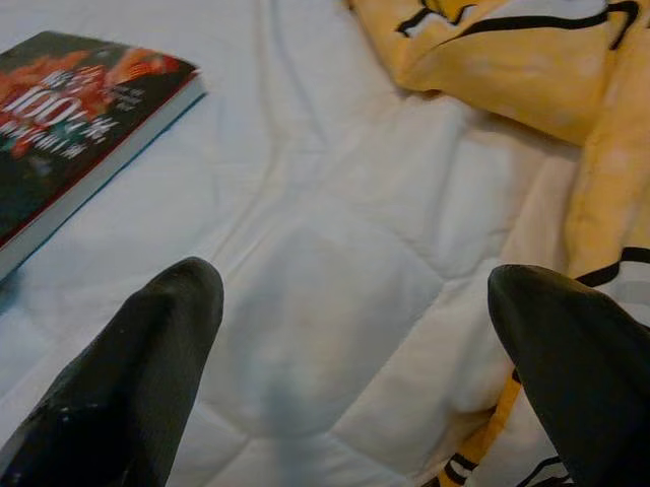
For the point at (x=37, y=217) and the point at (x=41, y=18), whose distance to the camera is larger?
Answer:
The point at (x=41, y=18).
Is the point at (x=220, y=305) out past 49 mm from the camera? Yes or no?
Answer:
Yes.
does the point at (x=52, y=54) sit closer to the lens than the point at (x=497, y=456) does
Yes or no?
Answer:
No.
